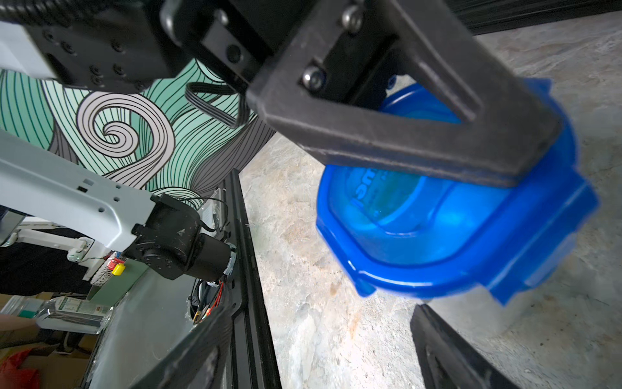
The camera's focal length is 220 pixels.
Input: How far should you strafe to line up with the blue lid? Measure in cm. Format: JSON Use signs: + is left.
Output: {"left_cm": -4.6}
